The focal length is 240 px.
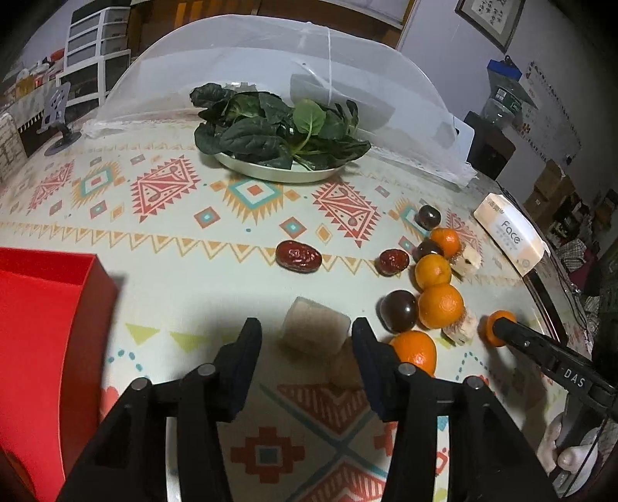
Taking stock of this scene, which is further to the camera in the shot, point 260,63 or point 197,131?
point 260,63

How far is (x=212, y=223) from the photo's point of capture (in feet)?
0.56

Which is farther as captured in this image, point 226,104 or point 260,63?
point 260,63

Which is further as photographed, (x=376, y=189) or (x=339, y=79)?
(x=339, y=79)

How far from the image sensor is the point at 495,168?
1.13 m

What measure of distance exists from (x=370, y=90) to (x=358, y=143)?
21.0cm

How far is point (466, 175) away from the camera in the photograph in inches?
13.14

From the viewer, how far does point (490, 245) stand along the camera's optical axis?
0.29 meters

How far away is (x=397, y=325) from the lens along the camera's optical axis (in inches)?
5.55

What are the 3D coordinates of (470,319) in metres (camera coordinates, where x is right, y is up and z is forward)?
(0.121, -0.043, 0.142)

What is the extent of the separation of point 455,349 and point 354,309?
0.10m

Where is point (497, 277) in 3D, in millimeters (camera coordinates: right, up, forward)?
(251, -21, 238)

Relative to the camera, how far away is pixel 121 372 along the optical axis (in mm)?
90

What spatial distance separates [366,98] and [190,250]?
38.0 centimetres

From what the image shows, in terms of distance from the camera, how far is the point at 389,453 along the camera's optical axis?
0.324 ft

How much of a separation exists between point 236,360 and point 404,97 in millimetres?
447

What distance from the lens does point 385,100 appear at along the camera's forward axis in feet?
1.07

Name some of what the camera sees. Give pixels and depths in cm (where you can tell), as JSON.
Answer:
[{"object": "beige chunk", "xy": [314, 328], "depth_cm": 10.9}, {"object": "red box", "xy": [43, 332]}, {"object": "white mesh food cover", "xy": [270, 70]}]
